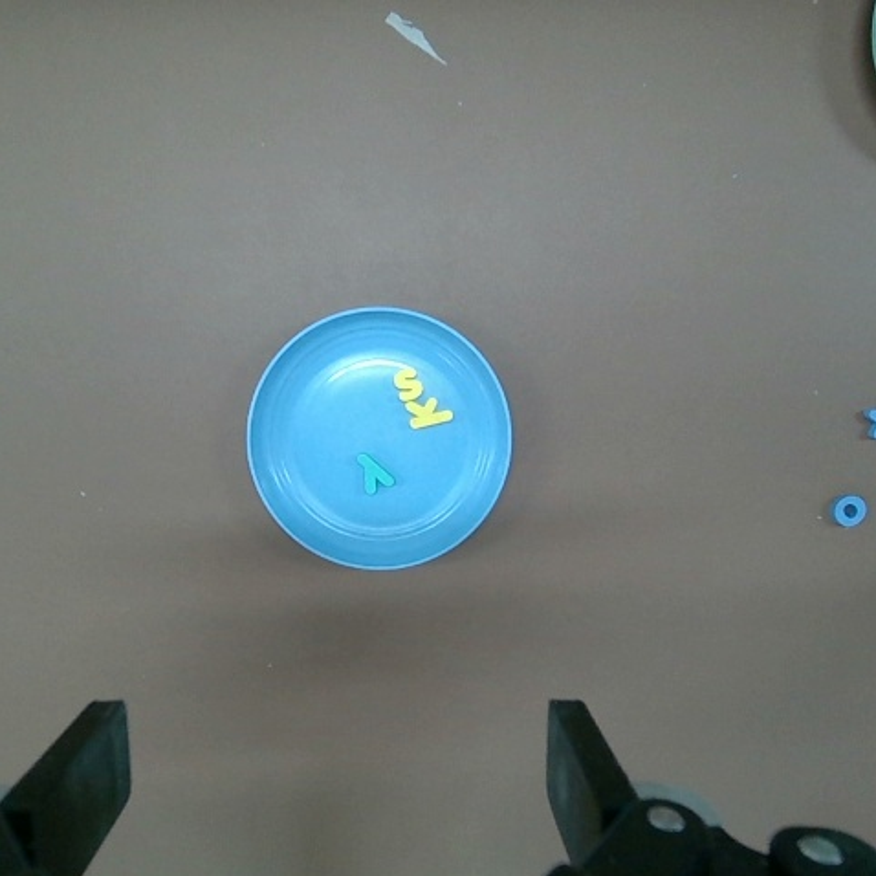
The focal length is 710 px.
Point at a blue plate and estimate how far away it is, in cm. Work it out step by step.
Pixel: (382, 431)
Opposite edges: (248, 438), (510, 438)
Size in the image = 510 - 248 = 262 px
Actual size ≈ 19.4 cm
Distance from the camera = focal length · actual size / size in the image = 710 · 19.4 / 262 = 52.6 cm
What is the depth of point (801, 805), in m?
0.585
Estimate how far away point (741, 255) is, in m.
0.536
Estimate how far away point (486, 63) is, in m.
0.518
